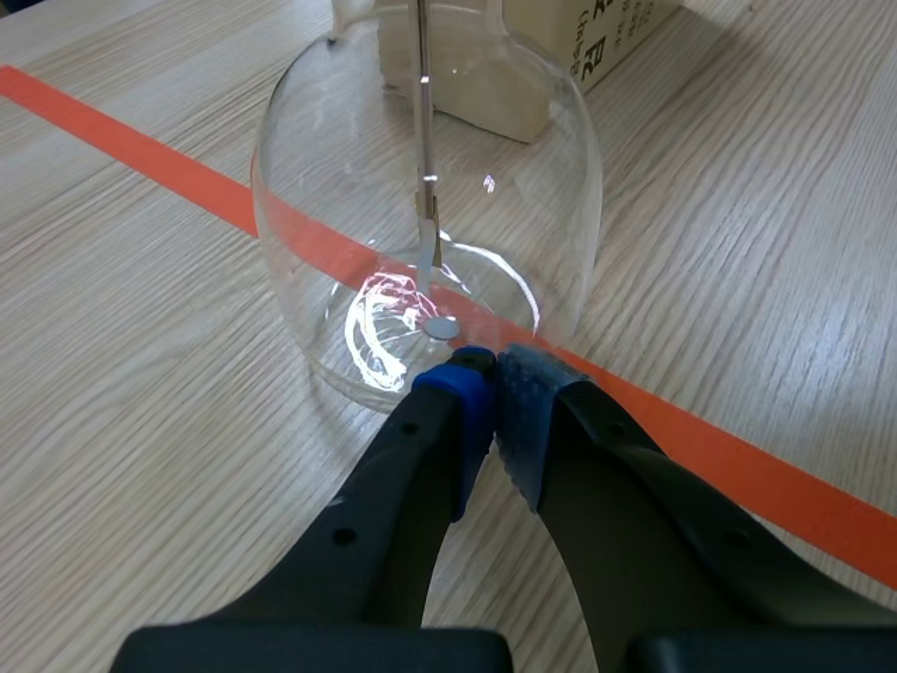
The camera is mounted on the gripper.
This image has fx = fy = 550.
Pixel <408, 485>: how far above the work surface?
3.1 in

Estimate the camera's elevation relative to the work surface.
6.0 in

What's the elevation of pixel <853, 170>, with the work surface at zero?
0.0 in

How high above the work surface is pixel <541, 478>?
2.0 in

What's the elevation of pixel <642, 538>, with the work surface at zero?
2.9 in

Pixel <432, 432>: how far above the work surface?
2.8 in

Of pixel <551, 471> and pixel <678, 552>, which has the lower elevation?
Pixel <551, 471>

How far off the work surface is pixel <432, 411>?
2.6 in

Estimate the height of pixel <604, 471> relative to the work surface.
2.8 in

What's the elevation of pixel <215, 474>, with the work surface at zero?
0.0 in

